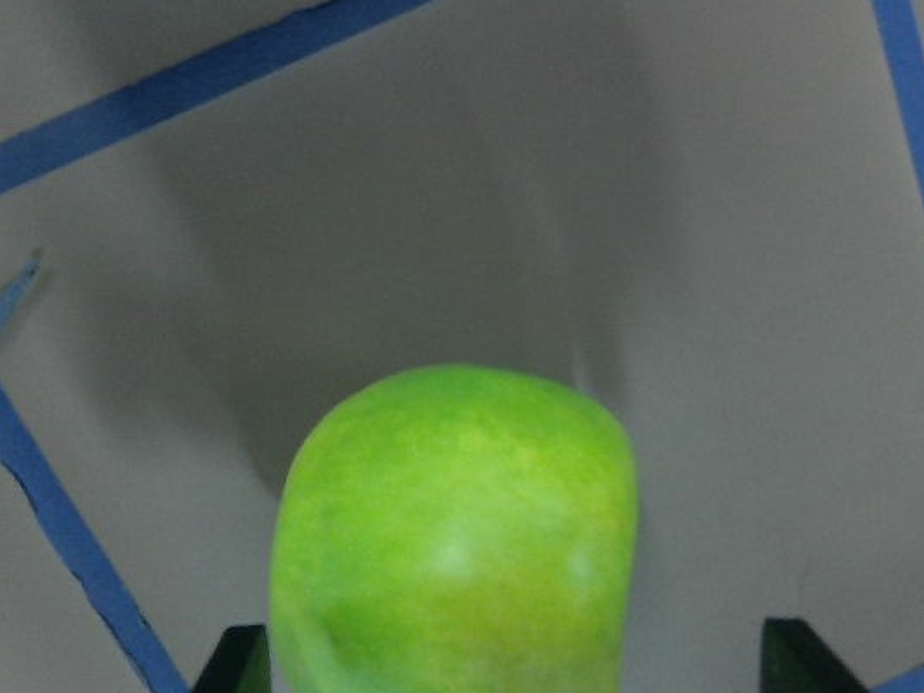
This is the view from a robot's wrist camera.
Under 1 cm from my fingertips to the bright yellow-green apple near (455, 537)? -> no
